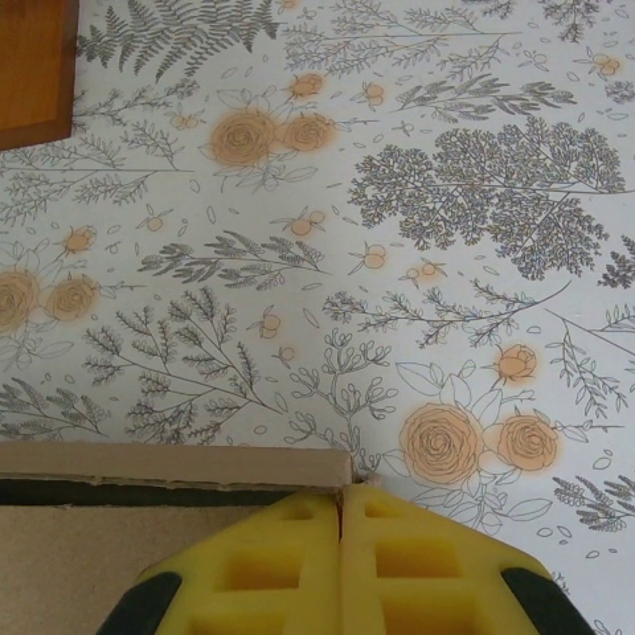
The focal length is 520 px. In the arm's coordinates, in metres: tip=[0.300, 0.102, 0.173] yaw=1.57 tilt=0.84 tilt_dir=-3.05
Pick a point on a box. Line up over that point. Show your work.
Box: pixel (31, 536)
Going straight down, the gripper lands at: (373, 526)
Error right in the image ≈ -0.071 m
Error up in the image ≈ -0.003 m
Image right, in the arm's axes = (cos(yaw), sin(yaw)) = (cos(1.57), sin(1.57)) = (0.001, 1.000)
Image up, in the arm's axes = (-sin(yaw), cos(yaw)) = (-1.000, 0.001)
Move = error right × image right + error up × image up = -0.071 × (0.001, 1.000) + (-0.003) × (-1.000, 0.001) = (0.003, -0.071) m
Goal = tip + move = (0.300, 0.102) + (0.003, -0.071) = (0.303, 0.031) m
Length of the move = √(0.003² + (-0.071)²) = 0.071 m
Lined up already (within 0.02 m)? 0.071 ≥ 0.02, so no
